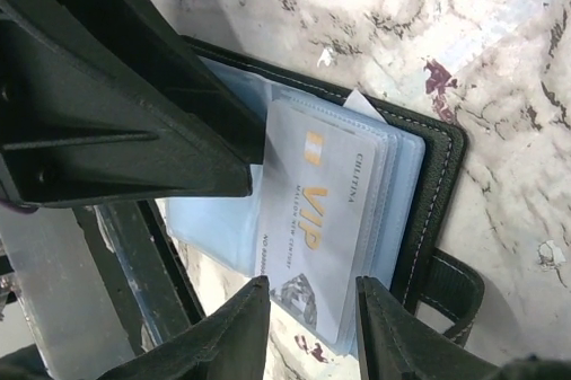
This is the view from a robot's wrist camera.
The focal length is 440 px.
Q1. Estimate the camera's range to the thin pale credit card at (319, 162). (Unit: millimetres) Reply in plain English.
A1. I'd say 158 millimetres.

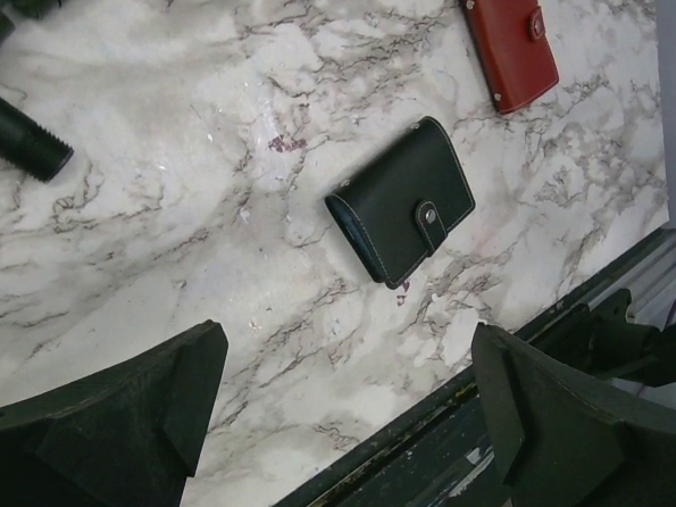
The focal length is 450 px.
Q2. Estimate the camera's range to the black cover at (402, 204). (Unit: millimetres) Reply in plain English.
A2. I'd say 296 millimetres.

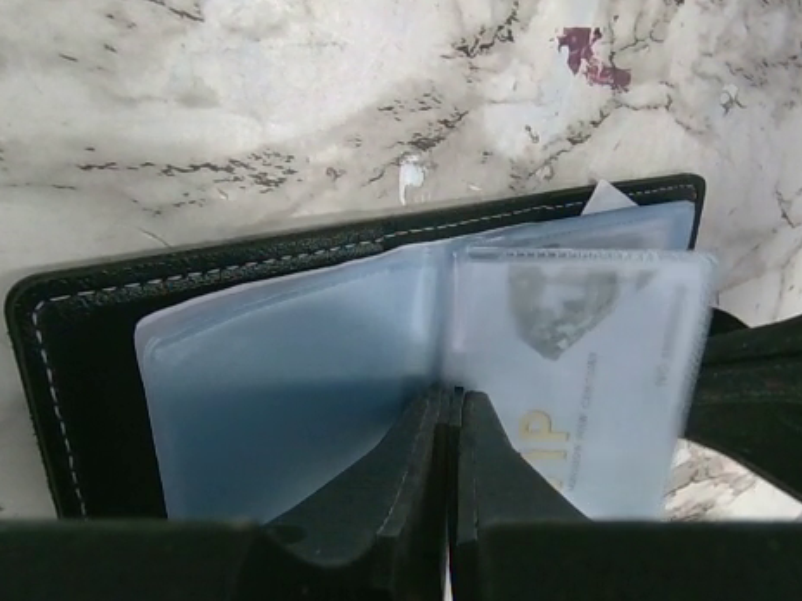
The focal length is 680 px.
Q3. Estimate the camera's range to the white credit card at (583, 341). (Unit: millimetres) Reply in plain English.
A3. I'd say 147 millimetres.

